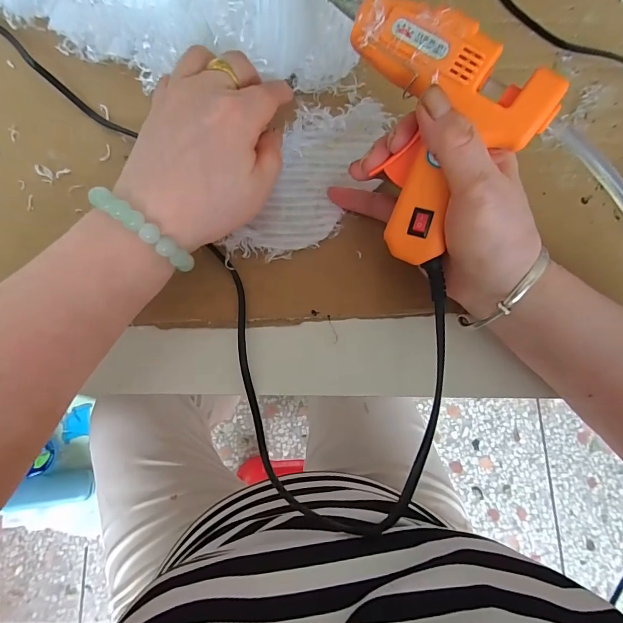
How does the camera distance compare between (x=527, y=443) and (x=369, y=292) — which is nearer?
(x=369, y=292)

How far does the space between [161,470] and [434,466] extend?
31.3cm

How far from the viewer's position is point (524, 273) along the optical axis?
0.207 m

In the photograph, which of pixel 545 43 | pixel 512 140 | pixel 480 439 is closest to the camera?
pixel 512 140

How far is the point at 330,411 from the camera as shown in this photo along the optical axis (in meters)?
0.463

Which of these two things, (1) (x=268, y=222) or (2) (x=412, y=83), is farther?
(1) (x=268, y=222)

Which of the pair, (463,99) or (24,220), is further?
(24,220)

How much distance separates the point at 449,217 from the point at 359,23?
11.3 cm

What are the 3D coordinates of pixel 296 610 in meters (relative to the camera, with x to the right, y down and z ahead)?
(-0.007, 0.136, 0.176)

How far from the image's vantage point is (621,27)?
33.0cm

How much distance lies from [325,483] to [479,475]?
2.699 ft

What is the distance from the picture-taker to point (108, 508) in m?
0.436

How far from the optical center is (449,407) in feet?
3.368

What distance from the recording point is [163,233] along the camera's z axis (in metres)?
0.191

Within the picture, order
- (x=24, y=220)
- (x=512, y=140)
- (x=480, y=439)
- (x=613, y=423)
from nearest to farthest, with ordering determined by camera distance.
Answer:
(x=512, y=140)
(x=613, y=423)
(x=24, y=220)
(x=480, y=439)

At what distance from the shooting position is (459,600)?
0.581ft

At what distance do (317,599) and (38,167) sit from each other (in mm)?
321

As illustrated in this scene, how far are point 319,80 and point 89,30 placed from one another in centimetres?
16.4

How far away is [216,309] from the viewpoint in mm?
262

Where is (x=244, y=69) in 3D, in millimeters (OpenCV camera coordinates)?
(-40, -144, 226)

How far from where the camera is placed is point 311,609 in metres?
0.177

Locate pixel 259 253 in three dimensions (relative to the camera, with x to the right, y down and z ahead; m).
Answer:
(-0.036, -0.040, 0.261)
